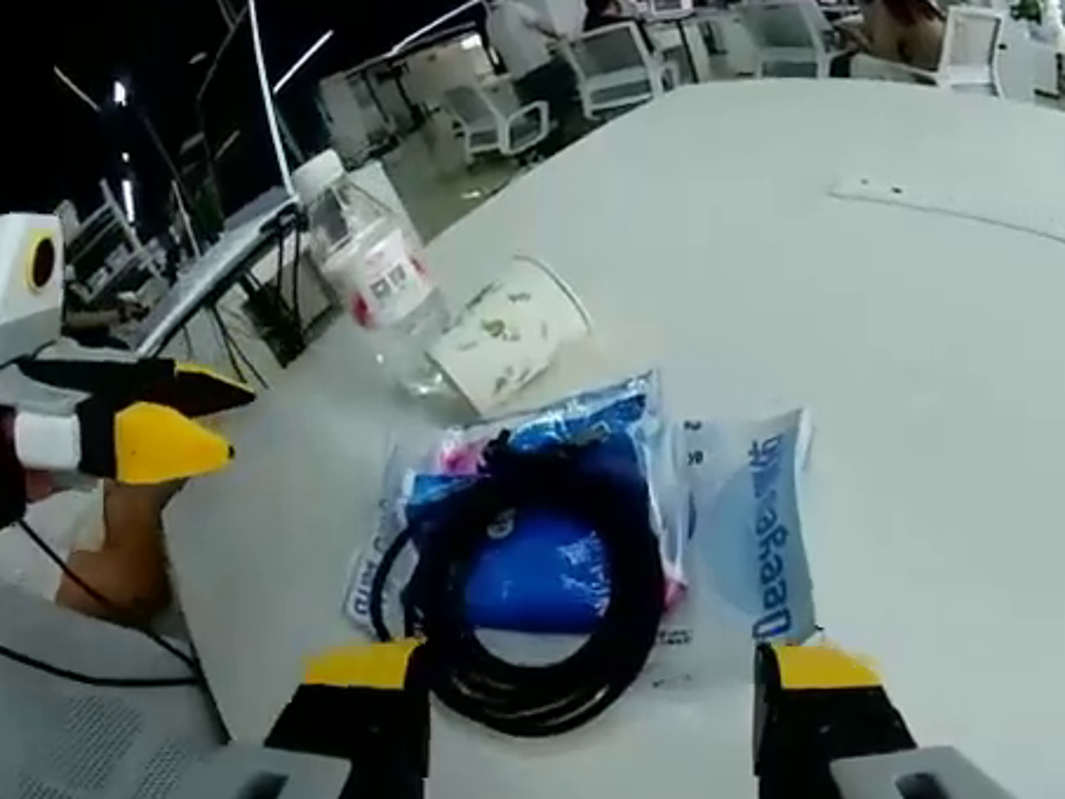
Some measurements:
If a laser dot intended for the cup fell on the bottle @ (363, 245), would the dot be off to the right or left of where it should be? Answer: left
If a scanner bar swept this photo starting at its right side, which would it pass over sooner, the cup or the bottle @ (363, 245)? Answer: the cup
